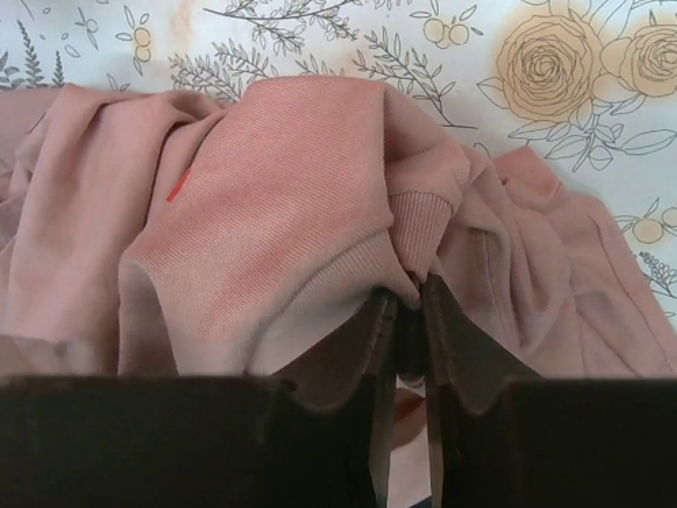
side-to-side offset of the fabric at 187,233 from fingertips
(a) right by 2 in
(b) left by 2 in
b
distance camera the fabric at 187,233
(a) 13 in
(b) 20 in
(c) 5 in
(d) 8 in
c
